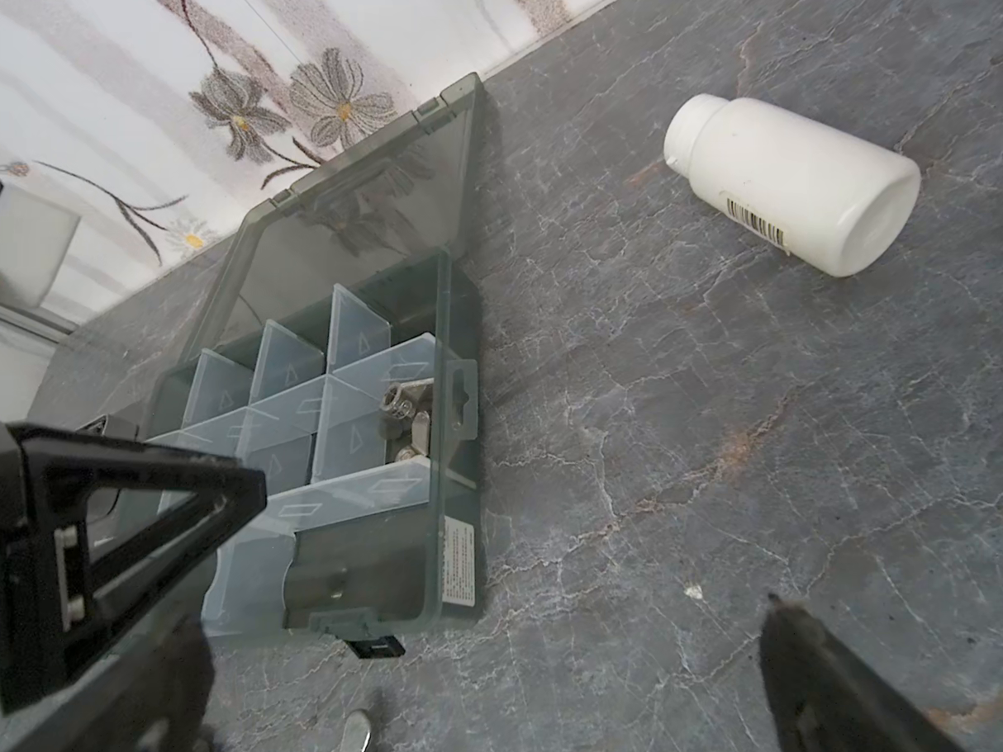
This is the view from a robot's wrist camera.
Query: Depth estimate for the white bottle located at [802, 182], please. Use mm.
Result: Around 231 millimeters
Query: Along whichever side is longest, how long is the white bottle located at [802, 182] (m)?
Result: Around 0.110 meters
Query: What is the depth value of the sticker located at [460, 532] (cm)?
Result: Around 27.3 centimeters
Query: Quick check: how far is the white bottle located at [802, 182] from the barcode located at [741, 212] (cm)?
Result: Around 3.0 centimeters
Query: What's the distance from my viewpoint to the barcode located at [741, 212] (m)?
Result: Around 0.257 meters
